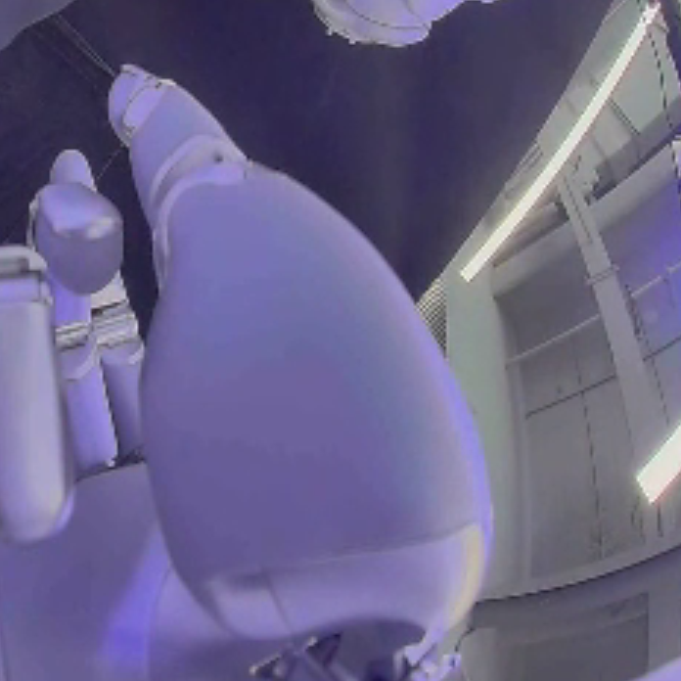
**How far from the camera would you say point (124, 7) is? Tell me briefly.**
From where the picture was taken, point (124, 7) is about 682 millimetres away.

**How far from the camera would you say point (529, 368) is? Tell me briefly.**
From where the picture was taken, point (529, 368) is about 2839 millimetres away.

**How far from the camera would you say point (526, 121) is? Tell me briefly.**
From where the picture was taken, point (526, 121) is about 1093 millimetres away.

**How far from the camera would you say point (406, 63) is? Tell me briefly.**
From where the picture was taken, point (406, 63) is about 939 millimetres away.

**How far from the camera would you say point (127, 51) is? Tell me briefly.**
From where the picture was taken, point (127, 51) is about 734 millimetres away.

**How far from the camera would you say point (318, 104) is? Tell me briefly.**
From where the picture was taken, point (318, 104) is about 953 millimetres away.

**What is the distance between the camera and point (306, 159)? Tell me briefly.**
The camera sees point (306, 159) at a depth of 1032 millimetres.

